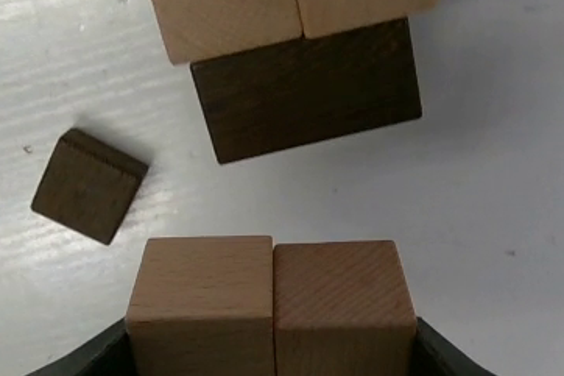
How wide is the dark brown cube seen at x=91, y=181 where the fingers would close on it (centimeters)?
2.9 centimeters
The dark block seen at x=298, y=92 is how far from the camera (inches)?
6.4 inches
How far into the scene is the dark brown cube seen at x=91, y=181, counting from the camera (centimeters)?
20.5 centimeters
